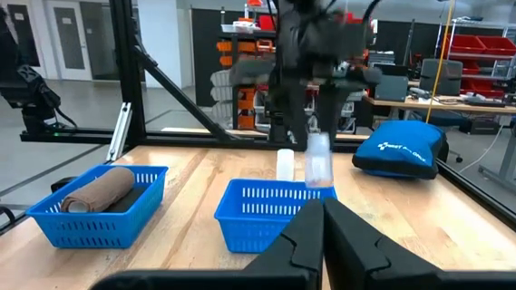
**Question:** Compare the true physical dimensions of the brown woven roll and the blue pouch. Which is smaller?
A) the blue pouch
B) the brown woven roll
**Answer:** B

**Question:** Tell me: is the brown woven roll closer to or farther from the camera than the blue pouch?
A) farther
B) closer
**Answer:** B

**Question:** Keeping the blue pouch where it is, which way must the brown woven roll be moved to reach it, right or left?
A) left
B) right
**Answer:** B

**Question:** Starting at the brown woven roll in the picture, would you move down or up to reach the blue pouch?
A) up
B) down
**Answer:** A

